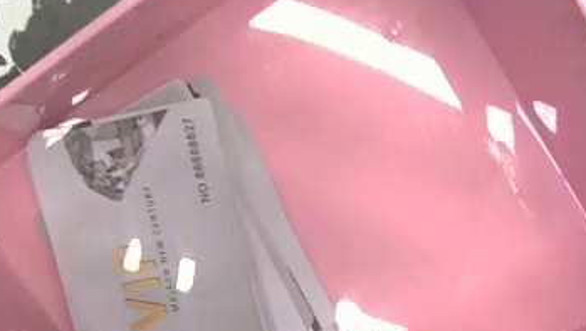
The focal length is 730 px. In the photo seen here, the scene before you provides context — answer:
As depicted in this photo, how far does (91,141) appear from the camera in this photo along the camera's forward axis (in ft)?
0.689

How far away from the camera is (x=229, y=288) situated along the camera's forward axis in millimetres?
220

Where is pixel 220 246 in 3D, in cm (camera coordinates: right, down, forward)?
(-2.2, 2.4, 21.8)

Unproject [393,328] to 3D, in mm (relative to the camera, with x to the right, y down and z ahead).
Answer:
(31, 52, 231)

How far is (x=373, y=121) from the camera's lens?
22.6cm

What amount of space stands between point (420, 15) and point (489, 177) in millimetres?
52

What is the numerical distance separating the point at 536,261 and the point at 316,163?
0.074m

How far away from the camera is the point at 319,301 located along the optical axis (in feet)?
0.750

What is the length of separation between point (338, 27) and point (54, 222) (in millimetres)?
102

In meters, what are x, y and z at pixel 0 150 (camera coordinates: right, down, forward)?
(-0.083, -0.005, 0.201)

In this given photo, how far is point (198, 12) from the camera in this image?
21.1cm

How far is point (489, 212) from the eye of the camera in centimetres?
23.0

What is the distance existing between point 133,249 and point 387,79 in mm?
91

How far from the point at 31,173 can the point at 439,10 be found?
12.9 cm

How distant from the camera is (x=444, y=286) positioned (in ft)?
0.756

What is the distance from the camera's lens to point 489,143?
0.749ft

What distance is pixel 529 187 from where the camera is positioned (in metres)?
0.230

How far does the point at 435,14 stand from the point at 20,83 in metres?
0.123
